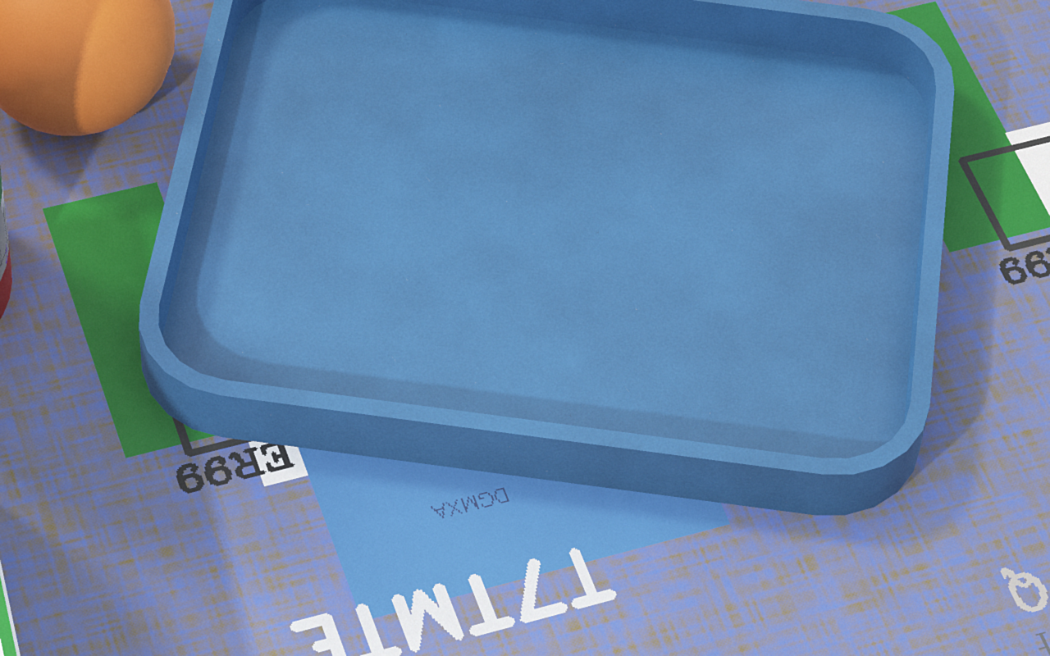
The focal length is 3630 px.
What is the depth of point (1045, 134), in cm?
108.2
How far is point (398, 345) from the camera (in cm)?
102.1
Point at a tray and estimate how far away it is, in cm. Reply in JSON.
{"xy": [563, 241], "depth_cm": 104.6}
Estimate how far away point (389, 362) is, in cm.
101.7
